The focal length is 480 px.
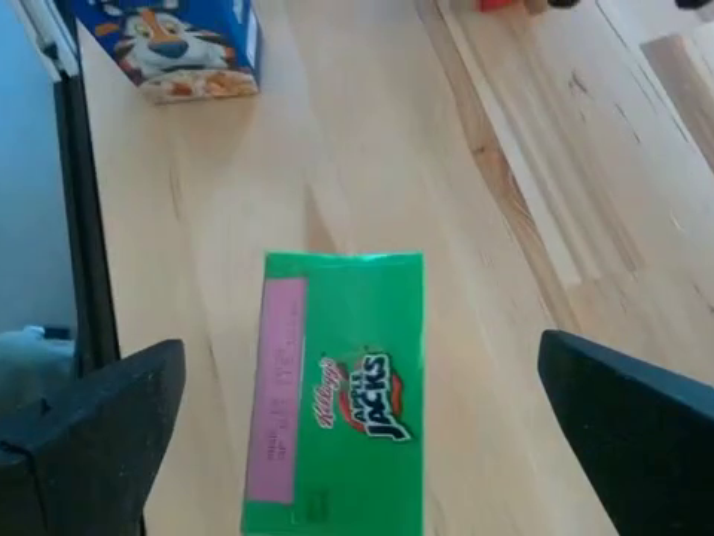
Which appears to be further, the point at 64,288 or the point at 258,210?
the point at 64,288

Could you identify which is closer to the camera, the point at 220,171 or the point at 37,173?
the point at 220,171

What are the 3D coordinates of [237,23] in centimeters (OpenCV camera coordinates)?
(-6.2, -12.7, 24.6)

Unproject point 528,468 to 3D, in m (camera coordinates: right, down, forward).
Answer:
(0.076, 0.089, 0.220)

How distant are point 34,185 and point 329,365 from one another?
1315 mm

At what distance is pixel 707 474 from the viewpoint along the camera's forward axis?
0.227 ft

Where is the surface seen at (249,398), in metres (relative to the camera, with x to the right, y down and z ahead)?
(-0.054, 0.065, 0.238)

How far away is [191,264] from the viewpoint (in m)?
0.260

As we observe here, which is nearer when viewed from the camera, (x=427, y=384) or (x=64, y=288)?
(x=427, y=384)

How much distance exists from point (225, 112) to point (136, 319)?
0.131 m

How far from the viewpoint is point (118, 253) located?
0.266 m

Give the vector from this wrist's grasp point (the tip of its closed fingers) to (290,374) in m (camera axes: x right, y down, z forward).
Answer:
(-0.018, 0.007, 0.009)

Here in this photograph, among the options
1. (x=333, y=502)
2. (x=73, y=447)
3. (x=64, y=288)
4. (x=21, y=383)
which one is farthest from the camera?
(x=64, y=288)

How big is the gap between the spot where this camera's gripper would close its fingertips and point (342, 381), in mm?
13

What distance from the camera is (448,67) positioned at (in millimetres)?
277

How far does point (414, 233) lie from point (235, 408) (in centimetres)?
12.7

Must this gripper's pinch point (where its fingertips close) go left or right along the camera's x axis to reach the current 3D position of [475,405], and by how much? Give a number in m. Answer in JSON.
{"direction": "right", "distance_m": 0.053}

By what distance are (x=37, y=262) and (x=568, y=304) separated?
119.6 cm

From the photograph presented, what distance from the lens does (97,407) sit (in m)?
0.069

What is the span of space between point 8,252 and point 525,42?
124.5 cm

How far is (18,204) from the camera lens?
44.42 inches

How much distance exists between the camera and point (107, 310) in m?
0.256

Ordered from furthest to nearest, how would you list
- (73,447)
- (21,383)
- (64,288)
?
(64,288)
(21,383)
(73,447)

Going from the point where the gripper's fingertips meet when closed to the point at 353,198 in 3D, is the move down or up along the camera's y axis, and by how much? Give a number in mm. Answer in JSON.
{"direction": "up", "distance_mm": 56}

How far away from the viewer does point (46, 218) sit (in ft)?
3.641

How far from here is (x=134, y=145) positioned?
0.930 feet

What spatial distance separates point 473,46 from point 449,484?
0.231m
